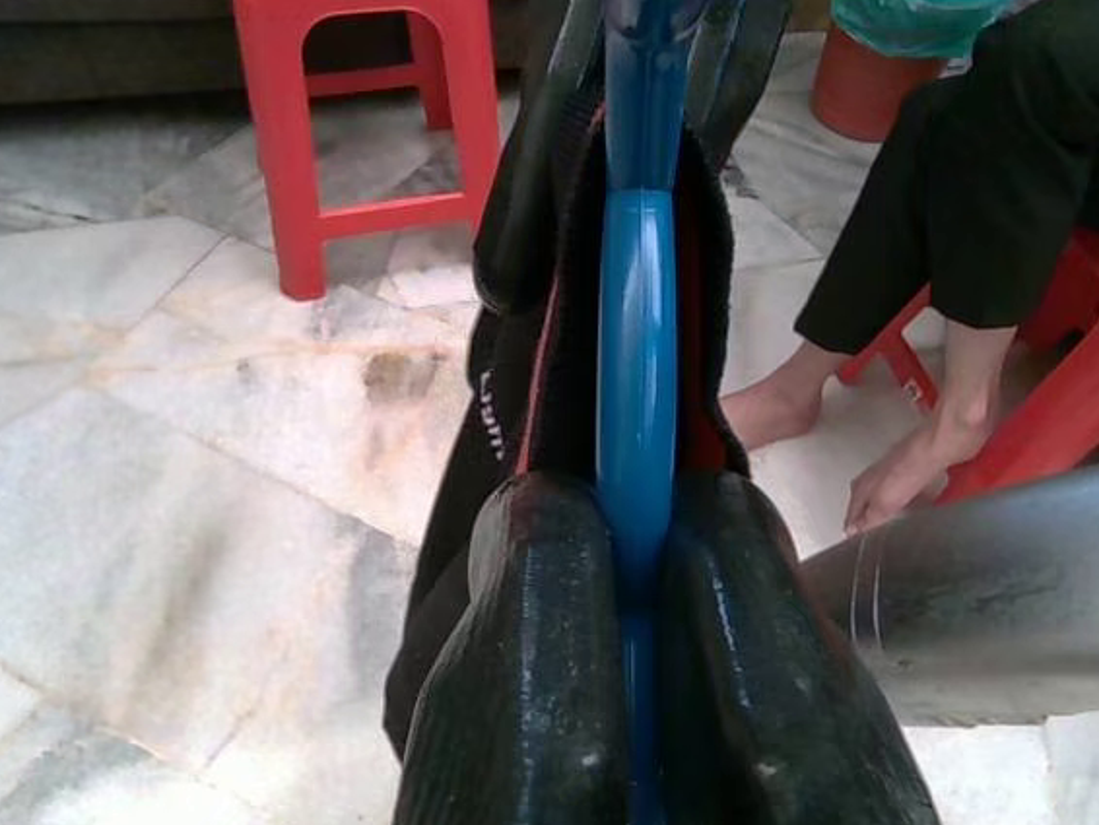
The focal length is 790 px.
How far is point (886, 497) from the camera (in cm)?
93.0
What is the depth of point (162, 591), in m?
0.863
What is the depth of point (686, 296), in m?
0.099
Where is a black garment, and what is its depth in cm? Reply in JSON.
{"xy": [1053, 138], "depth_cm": 63.7}
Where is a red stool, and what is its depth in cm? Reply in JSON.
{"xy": [449, 28], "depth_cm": 93.4}
